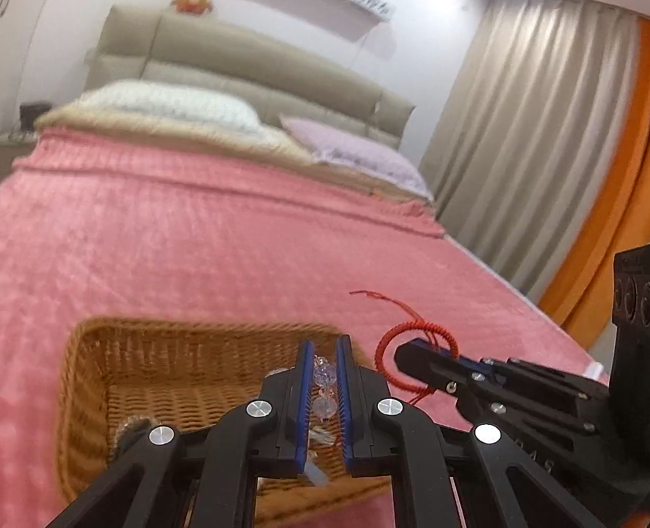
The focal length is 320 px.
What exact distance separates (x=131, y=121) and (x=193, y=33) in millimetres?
724

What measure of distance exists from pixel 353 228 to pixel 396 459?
2.905 ft

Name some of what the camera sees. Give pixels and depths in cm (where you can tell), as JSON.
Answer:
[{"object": "clear crystal bead bracelet", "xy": [325, 376]}, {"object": "bedspread", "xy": [172, 238], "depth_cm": 50.5}, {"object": "wicker basket", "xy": [163, 376], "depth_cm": 25.7}]

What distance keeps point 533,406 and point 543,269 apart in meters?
1.789

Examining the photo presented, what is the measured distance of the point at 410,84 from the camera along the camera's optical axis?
6.329 feet

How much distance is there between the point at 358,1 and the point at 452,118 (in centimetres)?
115.1

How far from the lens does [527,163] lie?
1552mm

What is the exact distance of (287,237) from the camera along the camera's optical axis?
0.689 metres

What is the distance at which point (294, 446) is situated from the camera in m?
0.068

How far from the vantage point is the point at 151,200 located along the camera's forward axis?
1.971ft

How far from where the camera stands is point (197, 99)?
93.8cm

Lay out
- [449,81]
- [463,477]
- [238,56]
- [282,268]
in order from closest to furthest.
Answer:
[463,477]
[282,268]
[238,56]
[449,81]

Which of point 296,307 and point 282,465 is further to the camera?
point 296,307

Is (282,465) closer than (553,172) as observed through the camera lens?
Yes

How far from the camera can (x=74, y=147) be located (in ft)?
2.083

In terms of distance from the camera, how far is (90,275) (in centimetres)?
33.7

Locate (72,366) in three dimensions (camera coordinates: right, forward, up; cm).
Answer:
(-19.0, 16.9, -7.6)

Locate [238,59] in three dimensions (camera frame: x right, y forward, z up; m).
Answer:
(-0.426, 1.264, 1.005)
